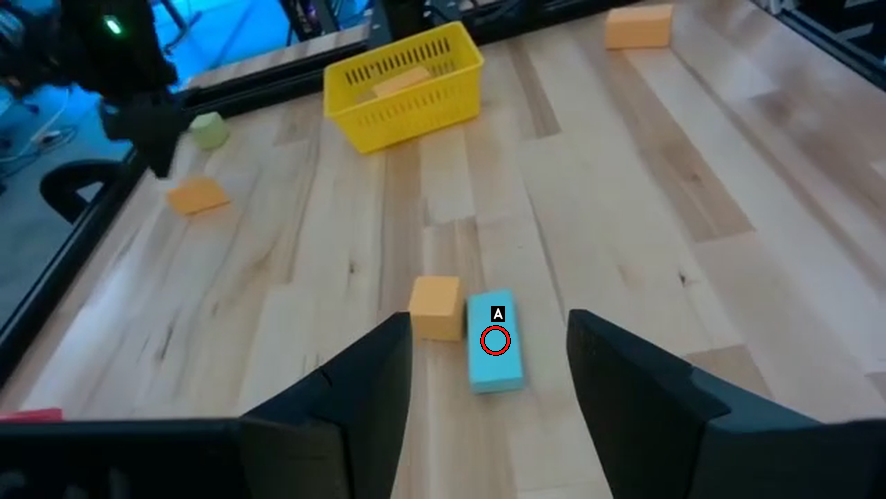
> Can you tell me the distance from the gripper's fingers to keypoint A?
16 cm.
